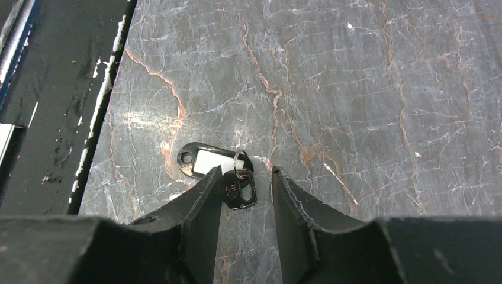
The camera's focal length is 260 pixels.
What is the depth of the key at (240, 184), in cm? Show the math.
True span ≈ 2.4 cm
Edge pixels: (240, 169), (240, 208)
Apparent span = 208 − 169 = 39 px
Distance from the camera = focal length × true span / apparent span = 260 × 2.4 / 39 = 16.0 cm
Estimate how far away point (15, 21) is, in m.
0.17
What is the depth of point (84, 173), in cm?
15.8
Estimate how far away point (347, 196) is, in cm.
16.5
